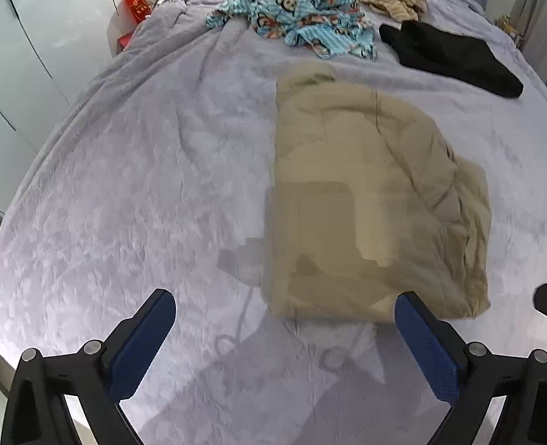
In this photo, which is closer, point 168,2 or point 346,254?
point 346,254

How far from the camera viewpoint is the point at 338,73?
48.9 cm

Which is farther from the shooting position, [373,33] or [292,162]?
[373,33]

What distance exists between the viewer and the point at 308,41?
519 millimetres

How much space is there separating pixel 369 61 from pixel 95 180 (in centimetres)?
64.9

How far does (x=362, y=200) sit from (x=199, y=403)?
297 millimetres

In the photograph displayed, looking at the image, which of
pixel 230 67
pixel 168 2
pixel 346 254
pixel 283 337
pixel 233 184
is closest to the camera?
pixel 346 254

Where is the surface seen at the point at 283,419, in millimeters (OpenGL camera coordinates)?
(9, -225, -239)

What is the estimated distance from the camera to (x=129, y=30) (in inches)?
54.69

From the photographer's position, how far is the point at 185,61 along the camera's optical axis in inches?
19.97

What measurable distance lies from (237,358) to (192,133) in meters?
0.367

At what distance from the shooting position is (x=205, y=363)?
0.275m

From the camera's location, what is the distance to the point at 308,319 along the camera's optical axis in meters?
0.299

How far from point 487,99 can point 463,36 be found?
28.4cm

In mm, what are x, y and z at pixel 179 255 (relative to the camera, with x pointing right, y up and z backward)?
(-128, -46, -343)

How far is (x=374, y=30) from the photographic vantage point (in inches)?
23.53

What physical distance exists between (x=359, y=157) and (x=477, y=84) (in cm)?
62.8

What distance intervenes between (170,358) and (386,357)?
26.4cm

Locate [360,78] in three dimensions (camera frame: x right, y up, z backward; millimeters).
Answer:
(186, 310, -485)

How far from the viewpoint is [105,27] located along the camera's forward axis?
45.29 inches

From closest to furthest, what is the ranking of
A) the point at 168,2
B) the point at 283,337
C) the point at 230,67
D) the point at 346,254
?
the point at 346,254 < the point at 283,337 < the point at 230,67 < the point at 168,2

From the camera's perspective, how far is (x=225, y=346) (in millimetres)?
285

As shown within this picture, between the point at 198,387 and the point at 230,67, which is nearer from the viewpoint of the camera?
the point at 198,387
